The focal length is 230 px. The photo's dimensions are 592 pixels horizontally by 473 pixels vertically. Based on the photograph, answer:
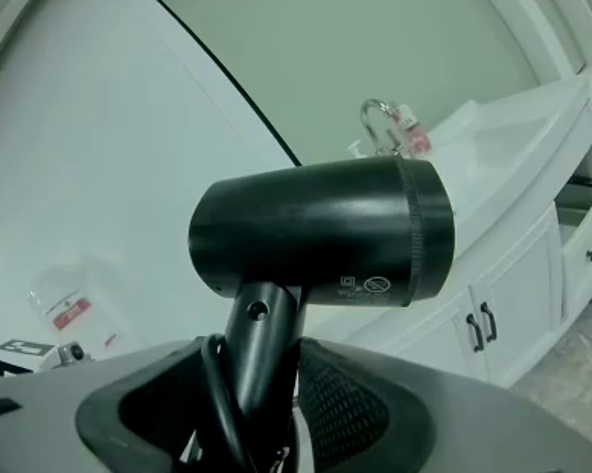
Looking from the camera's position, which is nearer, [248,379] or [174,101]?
[248,379]

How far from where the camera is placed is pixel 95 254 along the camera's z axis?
0.815 metres

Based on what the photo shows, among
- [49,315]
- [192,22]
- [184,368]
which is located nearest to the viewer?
[184,368]

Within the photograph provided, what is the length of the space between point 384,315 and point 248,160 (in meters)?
0.638

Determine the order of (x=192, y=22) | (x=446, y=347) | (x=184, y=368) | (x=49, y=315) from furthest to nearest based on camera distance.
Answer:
(x=192, y=22) → (x=49, y=315) → (x=446, y=347) → (x=184, y=368)

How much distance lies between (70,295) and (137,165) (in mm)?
688

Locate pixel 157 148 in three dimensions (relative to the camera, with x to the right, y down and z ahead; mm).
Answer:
(-512, -335, 726)

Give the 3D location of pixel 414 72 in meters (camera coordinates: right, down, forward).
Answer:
(0.566, -0.722, 0.873)

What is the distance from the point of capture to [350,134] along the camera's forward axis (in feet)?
3.008

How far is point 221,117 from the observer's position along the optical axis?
2.366 ft

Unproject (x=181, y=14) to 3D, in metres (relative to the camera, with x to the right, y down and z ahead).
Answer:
(-0.481, -1.041, 0.711)

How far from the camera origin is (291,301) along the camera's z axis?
10.9cm

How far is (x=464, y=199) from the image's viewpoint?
25.32 inches

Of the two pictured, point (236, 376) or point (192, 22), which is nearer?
point (236, 376)

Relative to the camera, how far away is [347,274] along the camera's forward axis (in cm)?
10.8

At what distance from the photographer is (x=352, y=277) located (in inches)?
4.25

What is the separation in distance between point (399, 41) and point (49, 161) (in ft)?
5.749

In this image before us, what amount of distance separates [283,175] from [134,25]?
3.741 ft

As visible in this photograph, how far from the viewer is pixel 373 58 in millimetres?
849

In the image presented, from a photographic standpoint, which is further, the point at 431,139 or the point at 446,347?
the point at 431,139

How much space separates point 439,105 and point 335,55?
0.520 meters

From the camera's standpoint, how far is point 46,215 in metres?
0.742

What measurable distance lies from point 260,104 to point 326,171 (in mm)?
921
